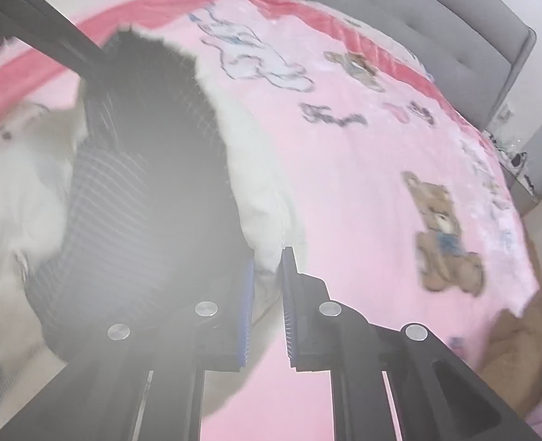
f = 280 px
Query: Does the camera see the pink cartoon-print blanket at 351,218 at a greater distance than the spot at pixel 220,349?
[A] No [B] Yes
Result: B
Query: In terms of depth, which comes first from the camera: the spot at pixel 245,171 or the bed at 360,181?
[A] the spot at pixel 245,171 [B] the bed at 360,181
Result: A
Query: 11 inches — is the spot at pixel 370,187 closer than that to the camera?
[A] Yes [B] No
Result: B
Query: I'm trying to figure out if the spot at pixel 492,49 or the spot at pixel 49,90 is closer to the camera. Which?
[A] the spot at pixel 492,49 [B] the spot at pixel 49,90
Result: B
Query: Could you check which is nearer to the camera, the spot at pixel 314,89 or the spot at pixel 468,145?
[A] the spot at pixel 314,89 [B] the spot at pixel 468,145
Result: A
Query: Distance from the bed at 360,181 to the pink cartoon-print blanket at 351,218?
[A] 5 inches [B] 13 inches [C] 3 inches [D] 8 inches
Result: C
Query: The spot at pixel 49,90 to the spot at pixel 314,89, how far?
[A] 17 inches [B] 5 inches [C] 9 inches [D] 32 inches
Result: A
